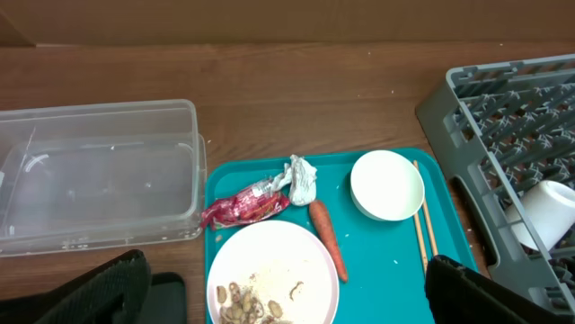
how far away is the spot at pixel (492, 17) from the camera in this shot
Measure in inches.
approximately 25.1 inches
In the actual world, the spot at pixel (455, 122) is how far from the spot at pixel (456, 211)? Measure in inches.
approximately 6.0 inches
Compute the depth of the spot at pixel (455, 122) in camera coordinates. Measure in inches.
approximately 19.6 inches
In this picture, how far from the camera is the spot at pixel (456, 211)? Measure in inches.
approximately 19.7 inches
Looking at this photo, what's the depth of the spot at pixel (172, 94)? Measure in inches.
approximately 22.4 inches
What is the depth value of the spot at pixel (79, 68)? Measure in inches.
approximately 22.8 inches
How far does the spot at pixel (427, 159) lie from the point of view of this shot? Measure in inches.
approximately 20.9 inches
